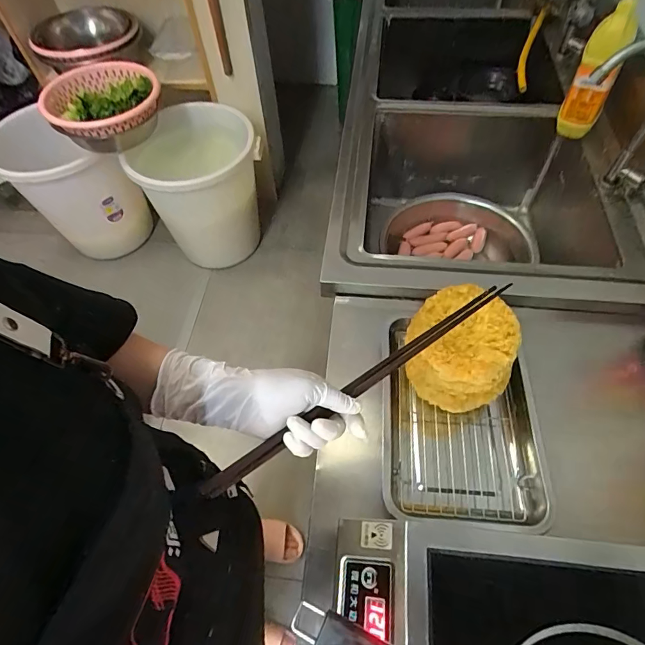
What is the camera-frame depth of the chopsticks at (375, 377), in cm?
41.1
